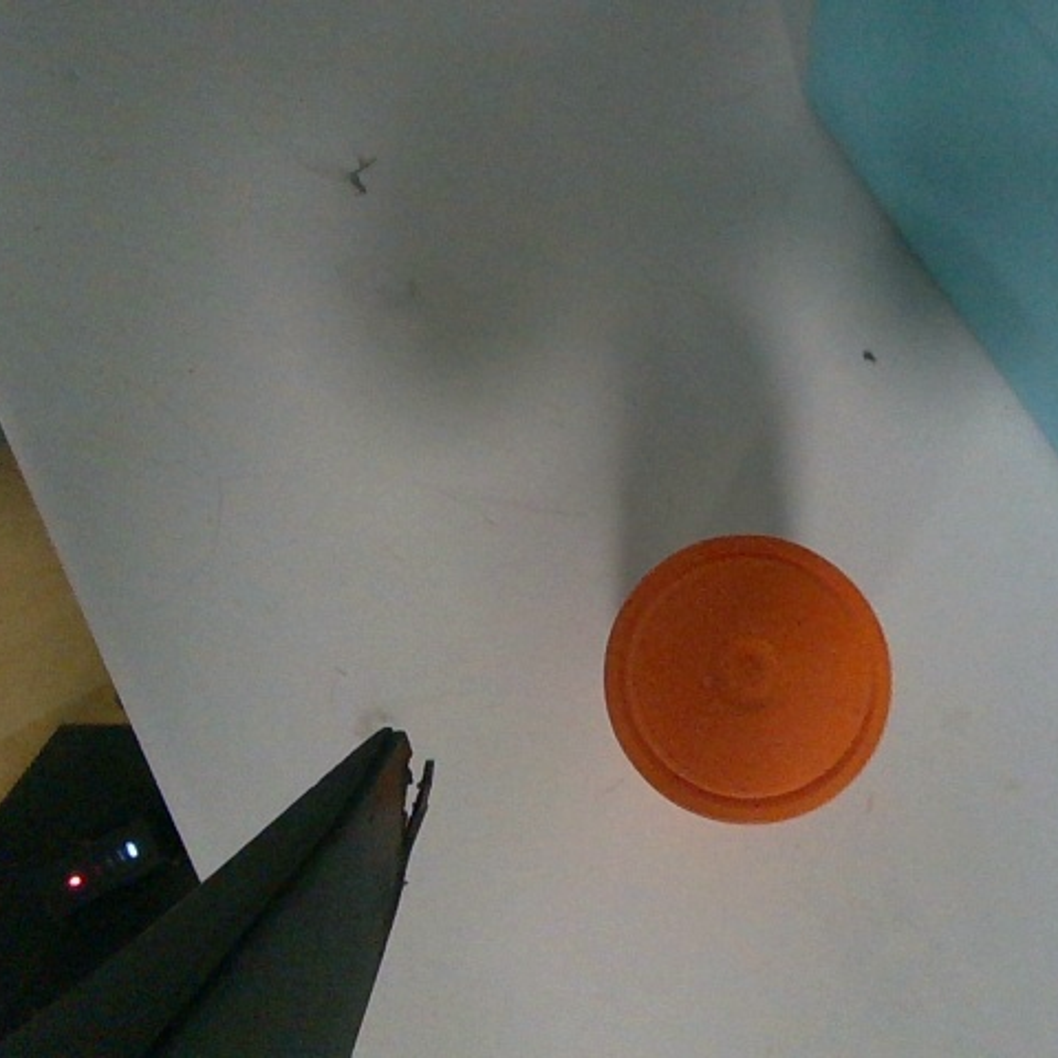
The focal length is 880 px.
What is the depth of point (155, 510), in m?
0.222
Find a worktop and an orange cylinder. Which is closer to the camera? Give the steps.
Worktop: pixel (508, 331), depth ≈ 23.1 cm
Orange cylinder: pixel (748, 677), depth ≈ 13.2 cm
Compare the depths: 13.2 < 23.1
Closer: orange cylinder
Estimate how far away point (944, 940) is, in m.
0.202
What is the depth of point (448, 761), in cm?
20.7
